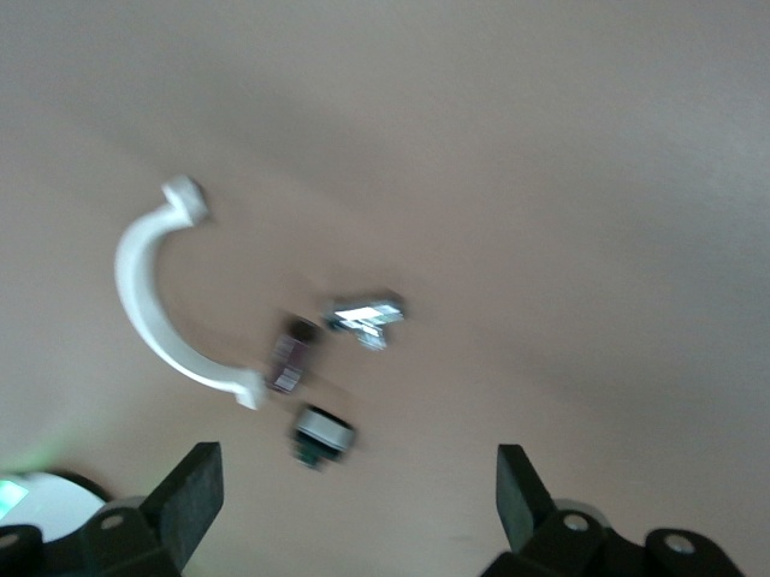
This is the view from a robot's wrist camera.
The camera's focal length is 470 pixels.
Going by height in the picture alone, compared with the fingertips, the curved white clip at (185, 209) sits higher.
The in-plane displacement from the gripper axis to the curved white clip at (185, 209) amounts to 0.14 m left and 0.11 m up.
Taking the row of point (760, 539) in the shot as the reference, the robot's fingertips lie above it.
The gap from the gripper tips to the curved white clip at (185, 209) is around 0.26 m.
